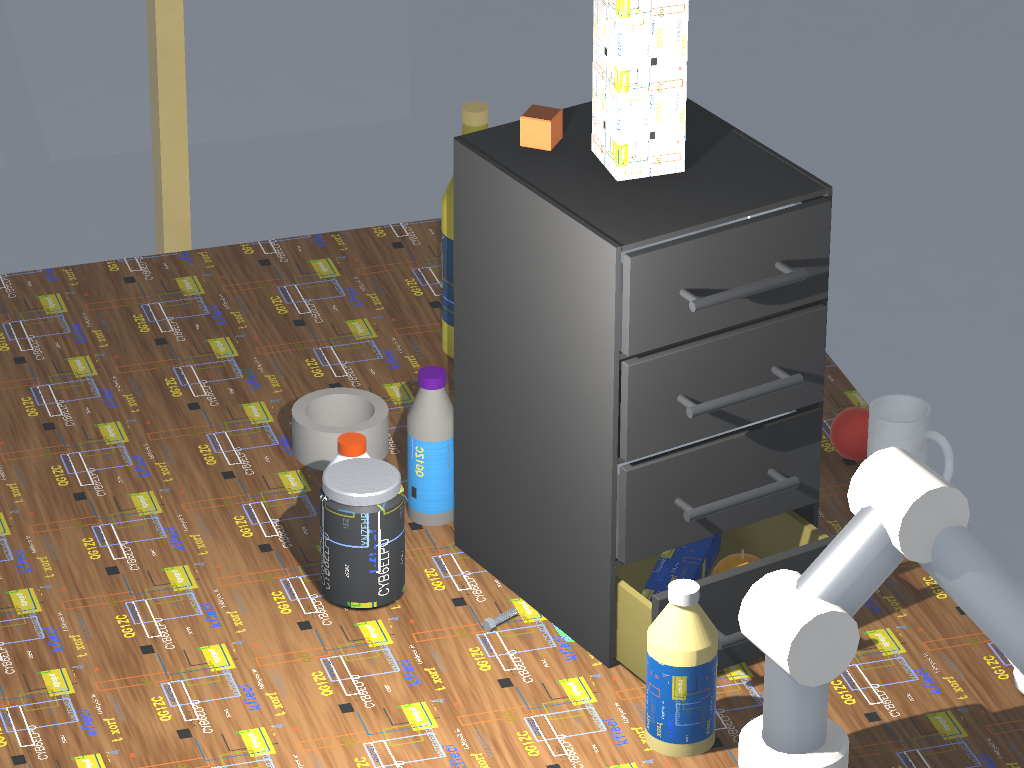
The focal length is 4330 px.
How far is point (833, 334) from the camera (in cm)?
692.3
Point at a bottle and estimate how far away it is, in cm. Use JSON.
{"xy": [681, 675], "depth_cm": 416.1}
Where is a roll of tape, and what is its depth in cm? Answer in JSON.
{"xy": [335, 420], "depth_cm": 477.7}
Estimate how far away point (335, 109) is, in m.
7.684
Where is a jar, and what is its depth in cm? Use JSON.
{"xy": [362, 533], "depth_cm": 439.8}
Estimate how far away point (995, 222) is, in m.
7.288
